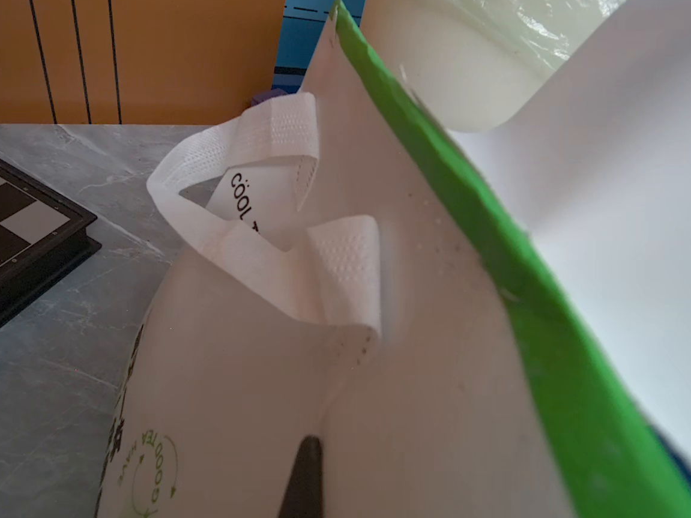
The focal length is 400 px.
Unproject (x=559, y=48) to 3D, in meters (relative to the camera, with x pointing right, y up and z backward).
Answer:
(0.126, 0.118, -0.238)

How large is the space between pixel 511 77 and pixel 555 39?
0.099 ft

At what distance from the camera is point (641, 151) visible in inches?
2.27

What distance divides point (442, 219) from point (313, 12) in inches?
21.72

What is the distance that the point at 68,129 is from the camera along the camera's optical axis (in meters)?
0.46

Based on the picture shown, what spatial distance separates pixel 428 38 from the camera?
272mm

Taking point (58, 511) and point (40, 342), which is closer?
point (58, 511)

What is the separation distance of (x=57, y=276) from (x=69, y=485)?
0.16 meters

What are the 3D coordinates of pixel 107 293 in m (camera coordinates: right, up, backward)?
(-0.211, -0.027, -0.349)

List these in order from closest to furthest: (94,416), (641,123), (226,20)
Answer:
(641,123)
(94,416)
(226,20)

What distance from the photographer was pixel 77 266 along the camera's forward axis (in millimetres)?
355

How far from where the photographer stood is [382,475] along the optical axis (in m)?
0.06

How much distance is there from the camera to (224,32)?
19.18 inches

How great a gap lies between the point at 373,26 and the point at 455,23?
0.274ft

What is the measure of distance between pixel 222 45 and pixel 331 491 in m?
0.54

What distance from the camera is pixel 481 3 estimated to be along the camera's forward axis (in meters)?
0.24

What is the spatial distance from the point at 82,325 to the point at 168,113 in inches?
12.40

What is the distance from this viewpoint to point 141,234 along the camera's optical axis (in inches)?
15.72

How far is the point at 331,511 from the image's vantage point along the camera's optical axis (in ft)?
0.23

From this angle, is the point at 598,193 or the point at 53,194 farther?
the point at 53,194

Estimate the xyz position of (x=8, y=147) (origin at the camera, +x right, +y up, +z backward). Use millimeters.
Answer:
(-370, 115, -416)

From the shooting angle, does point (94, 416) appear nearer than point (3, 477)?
No

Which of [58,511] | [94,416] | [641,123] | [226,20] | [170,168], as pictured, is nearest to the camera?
[641,123]
